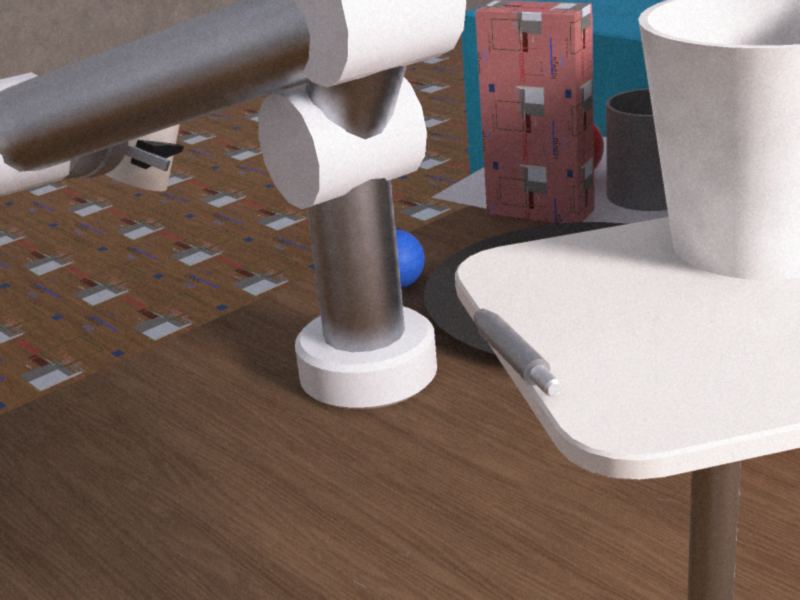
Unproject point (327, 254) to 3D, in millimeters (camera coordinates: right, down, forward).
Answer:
(-47, -30, 747)

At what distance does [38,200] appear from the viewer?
3.505m

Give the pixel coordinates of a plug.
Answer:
[516,351]

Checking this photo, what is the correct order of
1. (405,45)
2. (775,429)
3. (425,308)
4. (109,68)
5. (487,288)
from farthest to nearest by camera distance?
(425,308) > (109,68) > (405,45) > (487,288) > (775,429)

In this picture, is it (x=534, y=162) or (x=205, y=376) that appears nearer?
(x=205, y=376)

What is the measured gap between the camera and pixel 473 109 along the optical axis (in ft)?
8.684

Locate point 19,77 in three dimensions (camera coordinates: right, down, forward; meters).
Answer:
(-0.255, -0.149, 0.770)

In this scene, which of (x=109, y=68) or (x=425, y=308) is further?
(x=425, y=308)

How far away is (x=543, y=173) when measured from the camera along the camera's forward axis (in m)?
1.013

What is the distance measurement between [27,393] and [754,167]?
227.2 cm

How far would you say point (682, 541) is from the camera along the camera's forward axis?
62.4 centimetres

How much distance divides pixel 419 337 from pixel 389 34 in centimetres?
23.1

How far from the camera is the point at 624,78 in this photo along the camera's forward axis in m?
2.294

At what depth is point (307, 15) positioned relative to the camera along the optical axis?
0.642m

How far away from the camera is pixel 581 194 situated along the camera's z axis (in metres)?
1.012

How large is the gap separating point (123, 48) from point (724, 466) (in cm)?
46.9

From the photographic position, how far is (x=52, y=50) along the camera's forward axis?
4.280m

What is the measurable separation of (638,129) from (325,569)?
54.0cm
